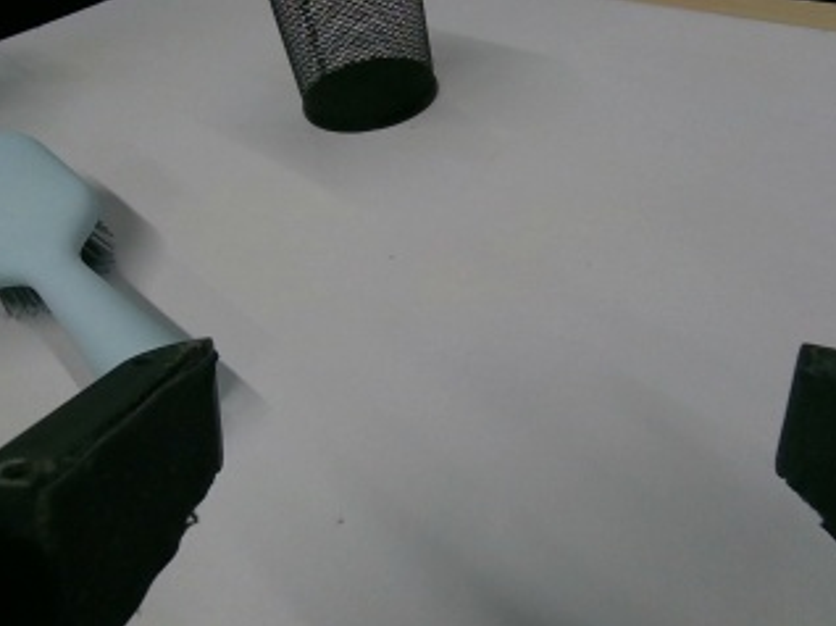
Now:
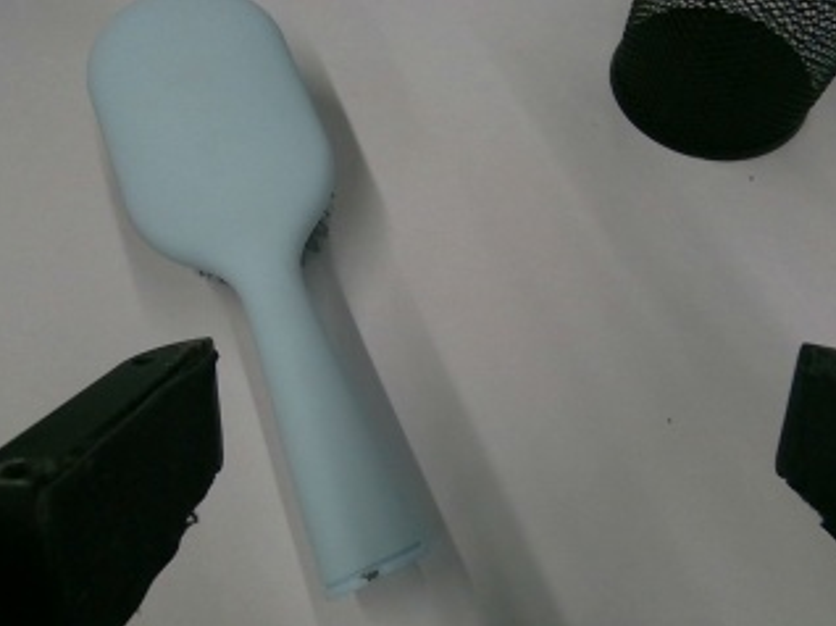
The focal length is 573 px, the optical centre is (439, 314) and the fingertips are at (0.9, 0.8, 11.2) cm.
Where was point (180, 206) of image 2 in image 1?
out of view
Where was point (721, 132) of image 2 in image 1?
[380, 108]
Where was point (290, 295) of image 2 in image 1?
[76, 272]
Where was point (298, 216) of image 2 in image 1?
[69, 225]
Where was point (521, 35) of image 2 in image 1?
[238, 117]
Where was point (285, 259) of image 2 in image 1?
[65, 252]
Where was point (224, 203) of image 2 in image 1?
[6, 233]
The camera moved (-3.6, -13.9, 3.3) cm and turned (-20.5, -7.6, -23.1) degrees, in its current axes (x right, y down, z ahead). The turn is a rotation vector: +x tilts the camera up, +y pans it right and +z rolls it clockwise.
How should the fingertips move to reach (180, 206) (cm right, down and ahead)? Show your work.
Same point in image 1: out of view, so can't triangulate
Estimated depth ≈ 18.1 cm
Right of the camera = (x - centre x) · depth / focal length = (180 - 439) · 18.1 / 573 = -8.2 cm
Down from the camera = (y - centre y) · depth / focal length = (206 - 314) · 18.1 / 573 = -3.4 cm
Offset = (right, down, depth) - fingertips = (-8.2, -3.4, 18.1) - (0.9, 0.8, 11.2) = (-9.1, -4.2, 6.9) cm
Between the fingers? no
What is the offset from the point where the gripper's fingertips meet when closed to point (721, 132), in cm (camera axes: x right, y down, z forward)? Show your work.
Same point in image 1: (380, 108)
Lens distortion: small
Corrected for the turn = (380, 108) rotated by (20.5, 7.6, 23.1) degrees = (604, -160)
Shift in y = -160 - 132 = -292 px
Pixels from centre = -160 - 314 = -474 px
Depth = (focal length · move down - pixels from centre · move ahead) / shift = (573 · (-13.9) - (-474) · 3.3) / (-292) = (-7964.7 - (-1564.2)) / (-292) = -6400.5 / (-292) = 21.9 cm
Right of the camera = (x - centre x) · depth / focal length = (721 - 439) · 21.9 / 573 = 10.8 cm
Down from the camera = (y - centre y) · depth / focal length = (132 - 314) · 21.9 / 573 = -7.0 cm
Offset = (right, down, depth) - fingertips = (10.8, -7.0, 21.9) - (0.9, 0.8, 11.2) = (9.9, -7.8, 10.7) cm
Between the fingers? no
